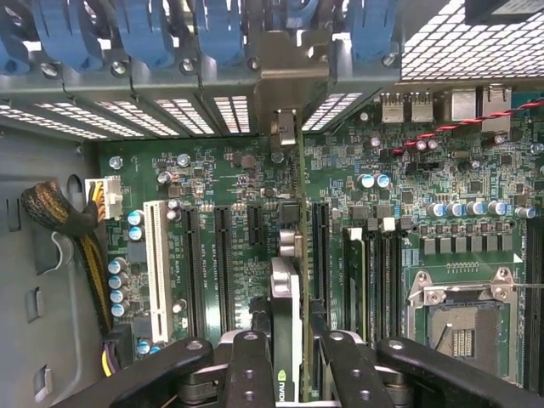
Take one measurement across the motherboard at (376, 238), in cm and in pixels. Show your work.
Real size: about 27.5 cm
Opposite edges: (106, 221), (527, 248)
Size in the image = sqrt((527 - 106)^2 + (248 - 221)^2) = 422 px
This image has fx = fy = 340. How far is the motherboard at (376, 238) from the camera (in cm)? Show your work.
Depth = focal length * real size / size in the image = 340 * 27.5 / 422 = 22.2 cm
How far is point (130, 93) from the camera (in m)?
0.10
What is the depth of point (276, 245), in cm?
21.4
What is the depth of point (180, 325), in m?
0.21
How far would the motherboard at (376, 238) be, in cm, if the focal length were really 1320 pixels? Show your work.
Depth = focal length * real size / size in the image = 1320 * 27.5 / 422 = 86.0 cm
